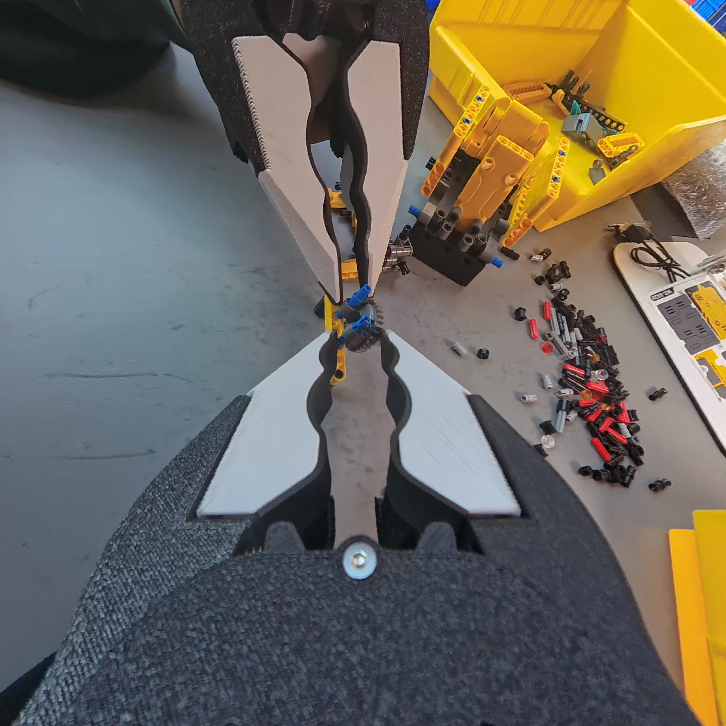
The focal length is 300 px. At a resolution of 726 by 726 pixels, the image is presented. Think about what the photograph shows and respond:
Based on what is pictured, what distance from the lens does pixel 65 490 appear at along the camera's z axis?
125 mm

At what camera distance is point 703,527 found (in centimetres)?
17.1

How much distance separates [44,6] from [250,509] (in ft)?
1.007

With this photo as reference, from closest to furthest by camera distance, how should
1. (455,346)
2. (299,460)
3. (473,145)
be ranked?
1. (299,460)
2. (455,346)
3. (473,145)

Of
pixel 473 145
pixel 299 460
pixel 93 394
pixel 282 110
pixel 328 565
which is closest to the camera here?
pixel 328 565

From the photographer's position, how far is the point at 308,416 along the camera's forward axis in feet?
0.283

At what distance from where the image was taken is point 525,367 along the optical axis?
0.717 feet

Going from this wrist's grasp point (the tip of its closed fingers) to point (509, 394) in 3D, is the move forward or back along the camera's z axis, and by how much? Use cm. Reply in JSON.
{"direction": "forward", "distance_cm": 5.3}

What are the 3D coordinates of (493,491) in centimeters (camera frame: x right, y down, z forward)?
(2.9, 2.8, 6.7)

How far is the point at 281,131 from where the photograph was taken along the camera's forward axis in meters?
0.119

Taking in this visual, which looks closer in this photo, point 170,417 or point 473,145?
point 170,417

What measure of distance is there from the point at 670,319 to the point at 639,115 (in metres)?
0.286

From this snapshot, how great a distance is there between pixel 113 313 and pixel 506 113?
27.2 cm

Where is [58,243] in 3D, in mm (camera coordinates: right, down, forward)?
(-159, -62, 159)

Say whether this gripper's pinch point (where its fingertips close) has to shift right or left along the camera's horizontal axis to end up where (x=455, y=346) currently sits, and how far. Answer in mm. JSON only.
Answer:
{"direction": "right", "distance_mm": 61}

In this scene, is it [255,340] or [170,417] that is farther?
[255,340]

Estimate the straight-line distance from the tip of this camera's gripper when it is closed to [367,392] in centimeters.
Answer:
4.1

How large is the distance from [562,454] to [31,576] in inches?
10.64

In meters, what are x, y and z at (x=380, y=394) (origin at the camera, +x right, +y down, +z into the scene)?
(0.010, 0.018, 0.180)

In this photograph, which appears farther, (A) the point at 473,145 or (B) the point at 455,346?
(A) the point at 473,145

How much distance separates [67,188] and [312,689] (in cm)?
25.0

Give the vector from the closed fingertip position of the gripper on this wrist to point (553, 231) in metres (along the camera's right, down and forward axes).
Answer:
(0.180, -0.110, 0.135)

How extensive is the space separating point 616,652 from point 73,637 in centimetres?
8.2

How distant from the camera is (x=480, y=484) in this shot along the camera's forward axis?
6.8 cm

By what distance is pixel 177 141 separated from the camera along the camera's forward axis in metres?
0.204

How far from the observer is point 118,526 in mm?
126

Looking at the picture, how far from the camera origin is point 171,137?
204 mm
